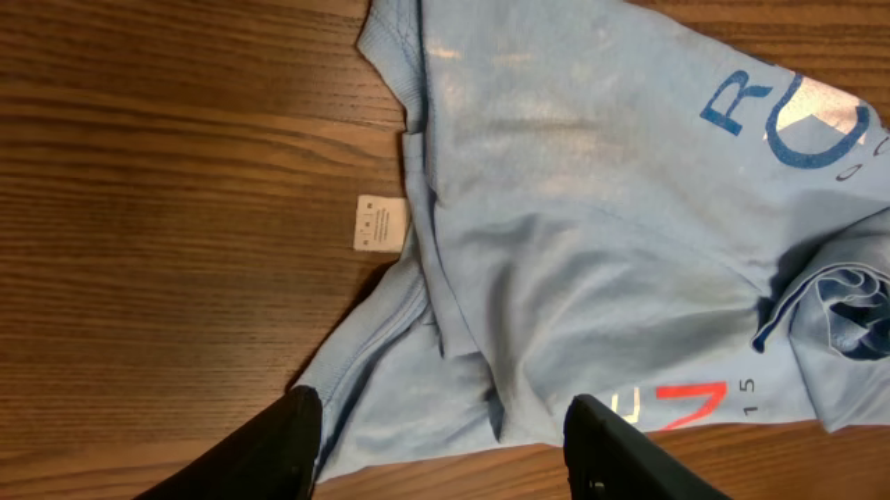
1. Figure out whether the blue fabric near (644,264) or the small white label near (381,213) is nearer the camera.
Comparing the small white label near (381,213) and the blue fabric near (644,264), the smaller distance from the camera belongs to the small white label.
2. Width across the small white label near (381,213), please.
The small white label near (381,213) has a width of 2.3cm.
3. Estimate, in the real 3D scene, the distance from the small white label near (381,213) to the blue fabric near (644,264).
Between the small white label near (381,213) and the blue fabric near (644,264), the distance is 14.7cm.
